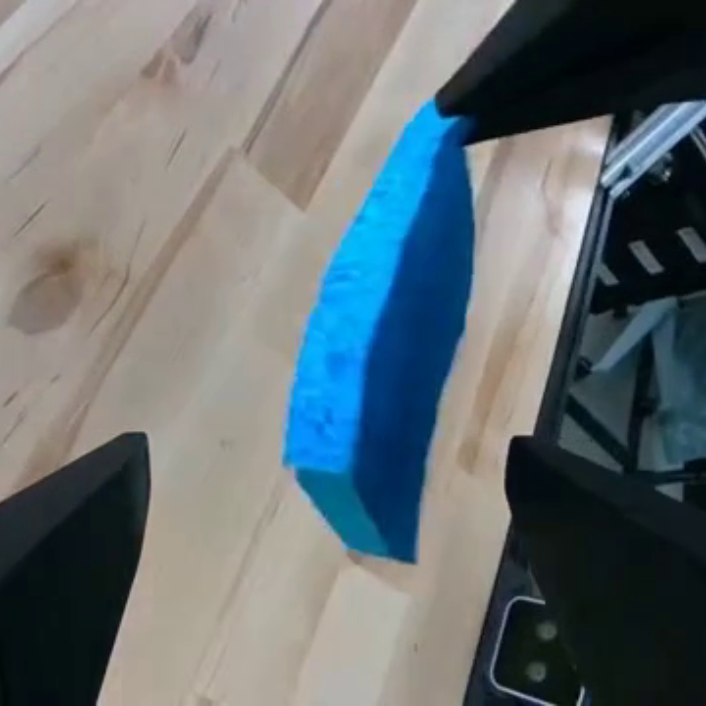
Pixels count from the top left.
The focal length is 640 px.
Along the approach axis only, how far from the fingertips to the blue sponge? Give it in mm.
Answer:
13 mm more.
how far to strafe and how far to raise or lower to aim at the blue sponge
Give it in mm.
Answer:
Move 8 mm right and 22 mm up.
